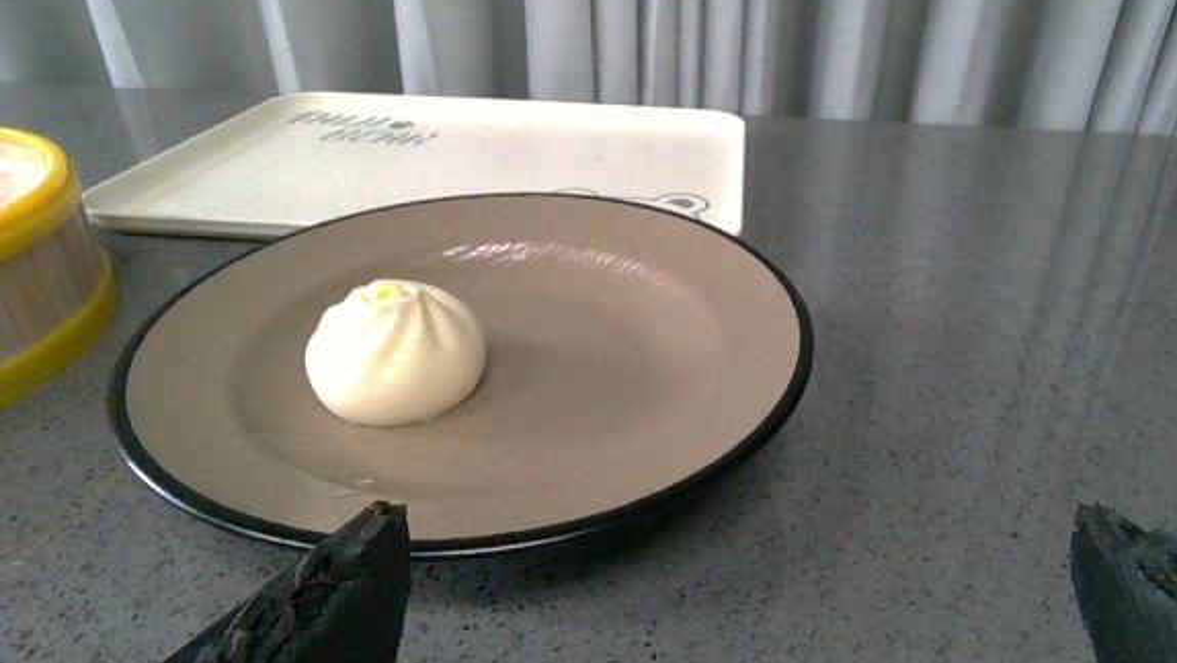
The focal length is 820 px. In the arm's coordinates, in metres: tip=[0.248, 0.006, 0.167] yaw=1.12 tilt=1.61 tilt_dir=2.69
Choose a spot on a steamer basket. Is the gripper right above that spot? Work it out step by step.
Steamer basket: pixel (56, 284)
Going straight down, the gripper lands: below the image
Error right in the image: about -0.253 m
Error up in the image: about 0.225 m
Image right, in the arm's axes = (cos(yaw), sin(yaw)) = (cos(1.12), sin(1.12)) = (0.436, 0.900)
Image up, in the arm's axes = (-sin(yaw), cos(yaw)) = (-0.900, 0.436)
Move = error right * image right + error up * image up = -0.253 * (0.436, 0.900) + 0.225 * (-0.900, 0.436) = (-0.313, -0.130) m
Goal = tip + move = (0.248, 0.006) + (-0.313, -0.130) = (-0.065, -0.124) m
Distance to move = sqrt((-0.313)^2 + (-0.130)^2) = 0.339 m
Lined up (within 0.02 m)? 0.339 >= 0.02, so no
